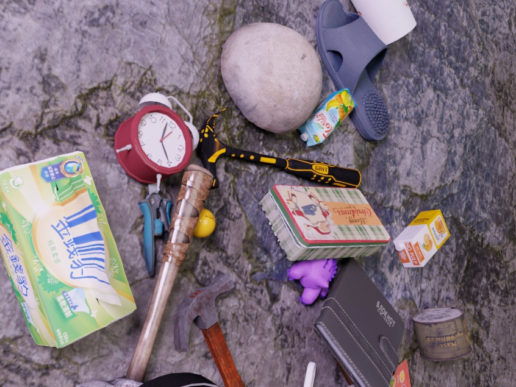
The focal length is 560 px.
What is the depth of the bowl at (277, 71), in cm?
83.7
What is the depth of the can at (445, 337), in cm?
102.6
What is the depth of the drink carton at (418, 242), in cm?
106.0
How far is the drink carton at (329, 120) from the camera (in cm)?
93.4
